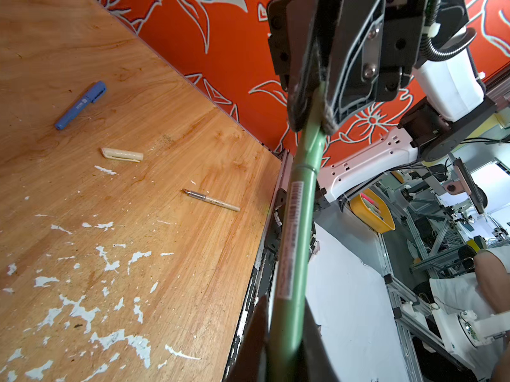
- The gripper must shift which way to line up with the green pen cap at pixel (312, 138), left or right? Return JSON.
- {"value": "right"}
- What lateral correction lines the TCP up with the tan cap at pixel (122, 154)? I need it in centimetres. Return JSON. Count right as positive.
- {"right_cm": -26.4}
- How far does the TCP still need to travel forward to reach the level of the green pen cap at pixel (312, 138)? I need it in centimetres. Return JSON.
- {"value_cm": 3.1}
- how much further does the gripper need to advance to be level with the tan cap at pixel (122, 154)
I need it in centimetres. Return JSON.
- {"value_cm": 28.5}
